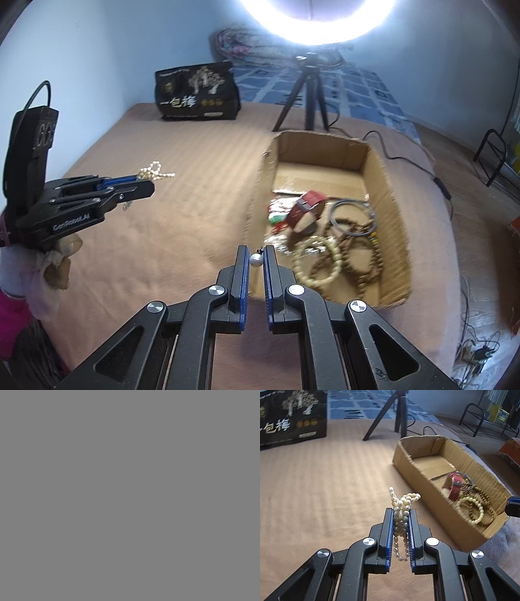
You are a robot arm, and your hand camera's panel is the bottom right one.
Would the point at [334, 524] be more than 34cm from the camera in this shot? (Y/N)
N
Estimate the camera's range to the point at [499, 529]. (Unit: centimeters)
About 18.1cm.
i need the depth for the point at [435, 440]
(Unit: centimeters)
Its depth is about 35.3cm.
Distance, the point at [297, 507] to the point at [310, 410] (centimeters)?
roughly 24.6cm
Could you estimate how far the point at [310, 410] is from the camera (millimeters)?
I'd say 289mm.
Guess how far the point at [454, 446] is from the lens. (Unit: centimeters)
I'd say 35.0cm.
